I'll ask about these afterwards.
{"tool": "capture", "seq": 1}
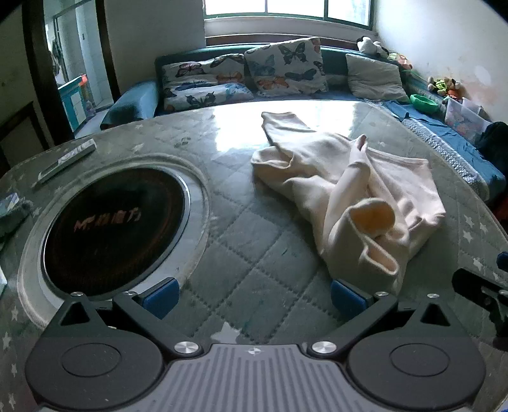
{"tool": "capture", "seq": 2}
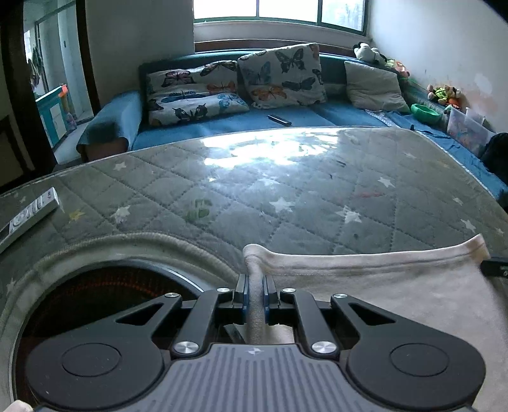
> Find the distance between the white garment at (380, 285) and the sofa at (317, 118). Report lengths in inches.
54.6 in
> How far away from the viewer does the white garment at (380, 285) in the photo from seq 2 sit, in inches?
6.5 in
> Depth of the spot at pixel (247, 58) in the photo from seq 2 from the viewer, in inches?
51.4 in
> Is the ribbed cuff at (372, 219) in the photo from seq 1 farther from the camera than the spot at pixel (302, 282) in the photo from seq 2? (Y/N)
Y
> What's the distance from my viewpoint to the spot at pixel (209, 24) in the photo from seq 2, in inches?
61.8 in
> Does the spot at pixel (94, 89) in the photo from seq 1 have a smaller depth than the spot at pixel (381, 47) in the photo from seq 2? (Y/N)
N
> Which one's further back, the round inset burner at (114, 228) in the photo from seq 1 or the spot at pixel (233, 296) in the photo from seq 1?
the round inset burner at (114, 228) in the photo from seq 1
